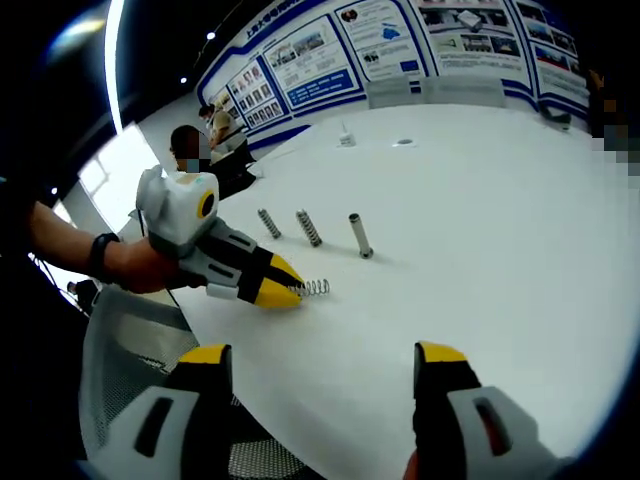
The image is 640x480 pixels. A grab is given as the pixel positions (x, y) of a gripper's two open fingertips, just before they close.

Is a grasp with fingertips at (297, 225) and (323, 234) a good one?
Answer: Yes

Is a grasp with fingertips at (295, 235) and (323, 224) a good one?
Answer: Yes

